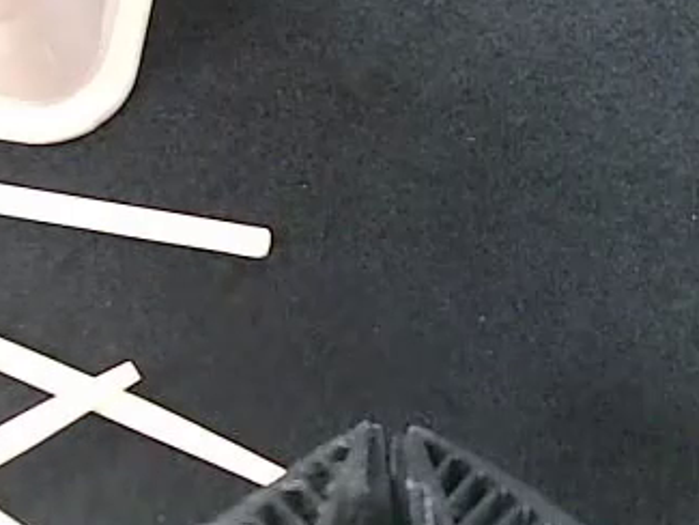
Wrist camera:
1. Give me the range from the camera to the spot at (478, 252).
19.4 cm
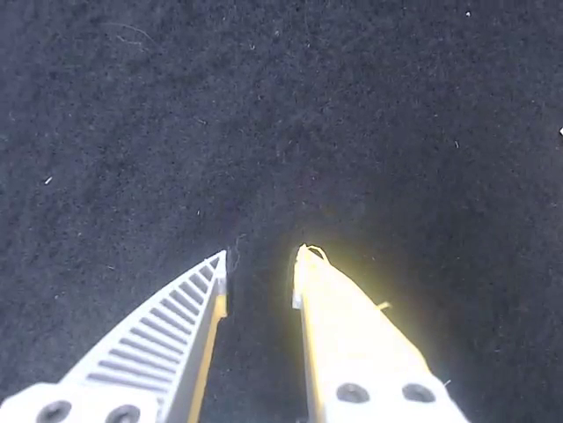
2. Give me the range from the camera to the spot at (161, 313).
10.3 cm
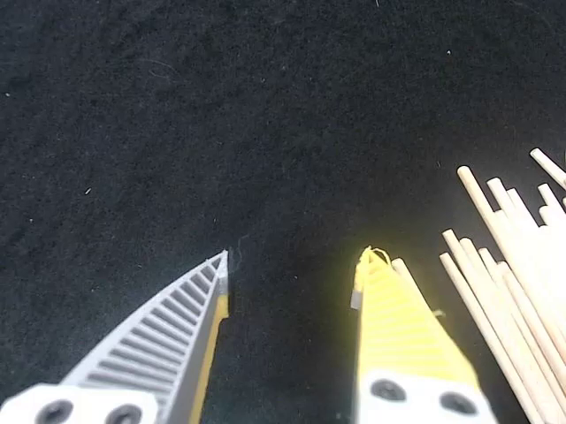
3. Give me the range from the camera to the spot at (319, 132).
19.1 cm
